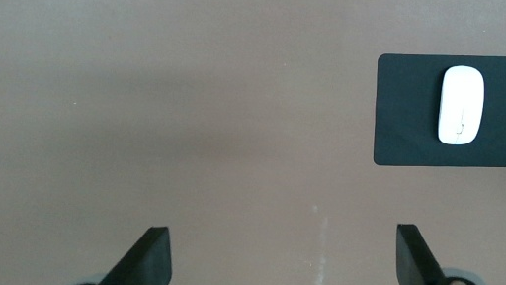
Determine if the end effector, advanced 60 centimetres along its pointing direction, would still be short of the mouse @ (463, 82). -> No
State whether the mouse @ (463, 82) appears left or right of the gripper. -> Right
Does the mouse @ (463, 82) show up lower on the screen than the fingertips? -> No
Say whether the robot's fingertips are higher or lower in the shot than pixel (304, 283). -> Higher
